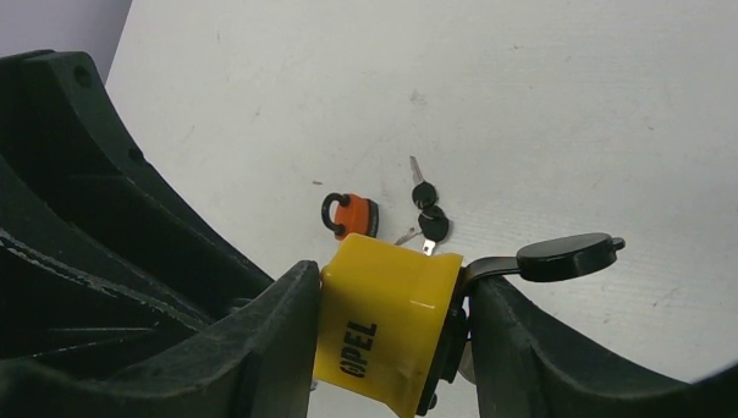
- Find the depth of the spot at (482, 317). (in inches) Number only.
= 4.7
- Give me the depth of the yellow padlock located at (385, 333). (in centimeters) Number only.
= 13.5
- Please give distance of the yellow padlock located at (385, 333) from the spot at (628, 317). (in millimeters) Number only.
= 307
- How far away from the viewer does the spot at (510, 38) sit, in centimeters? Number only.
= 47.5
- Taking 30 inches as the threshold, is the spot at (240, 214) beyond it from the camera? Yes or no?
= no
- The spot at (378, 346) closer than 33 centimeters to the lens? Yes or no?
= yes
